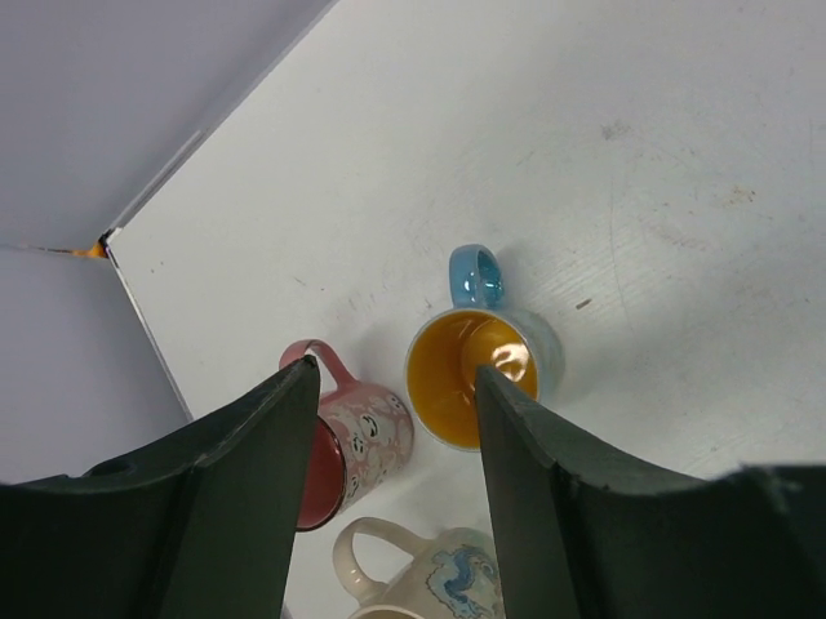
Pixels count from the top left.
**How far across, left or right, is the cream mug at (439, 568) from the jaws?**
Right: 2.5 centimetres.

**How far across, left or right, is the pink mug at (354, 439) from the jaws?**
Left: 3.4 centimetres.

**Would a 11 centimetres advance of the TCP along its approach vector fall short of the pink mug at (354, 439)?**
Nope.

